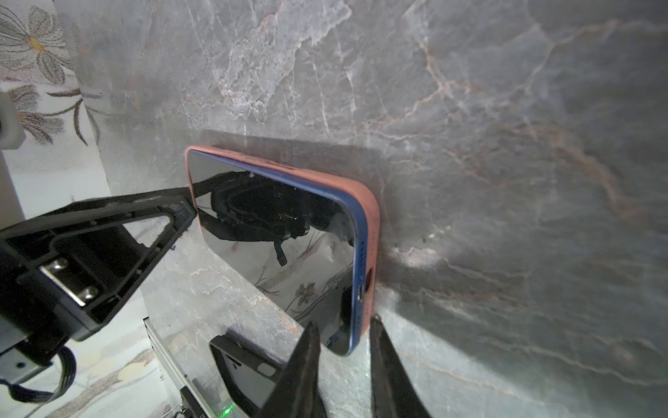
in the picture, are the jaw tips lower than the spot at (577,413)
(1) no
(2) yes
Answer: 1
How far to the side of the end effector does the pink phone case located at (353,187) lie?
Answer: 6 mm right
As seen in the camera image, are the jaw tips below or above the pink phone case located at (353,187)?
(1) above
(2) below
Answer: 2
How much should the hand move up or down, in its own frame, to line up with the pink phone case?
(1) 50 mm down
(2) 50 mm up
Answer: 2
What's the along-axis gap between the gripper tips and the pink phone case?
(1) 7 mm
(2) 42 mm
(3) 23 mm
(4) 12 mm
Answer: 3
